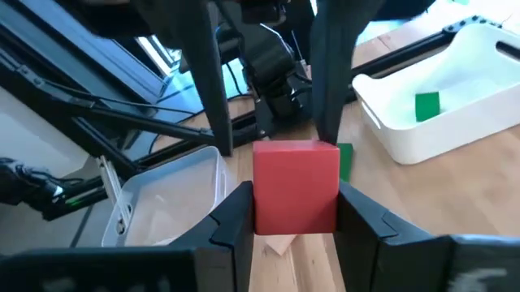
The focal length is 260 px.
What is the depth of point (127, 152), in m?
0.611
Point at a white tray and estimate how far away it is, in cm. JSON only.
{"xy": [470, 72], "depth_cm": 40.9}
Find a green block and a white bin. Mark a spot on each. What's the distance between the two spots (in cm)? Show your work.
Green block: pixel (426, 100), depth: about 38.2 cm
White bin: pixel (172, 195), depth: about 52.1 cm
Offset across the image: about 45.1 cm
Depth offset = 52.1 - 38.2 = 13.9 cm
Straight-line distance = sqrt(offset across the image^2 + depth offset^2) = sqrt(45.1^2 + 13.9^2) = 47.2 cm
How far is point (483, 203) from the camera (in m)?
0.293
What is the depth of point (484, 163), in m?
0.320
